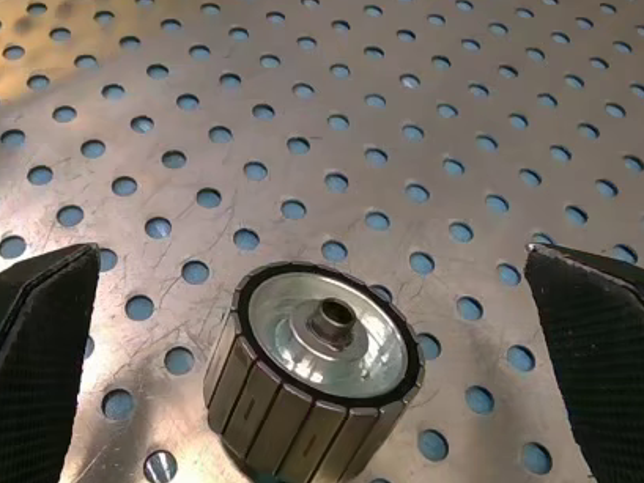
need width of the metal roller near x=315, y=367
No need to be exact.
Approximately 3 cm

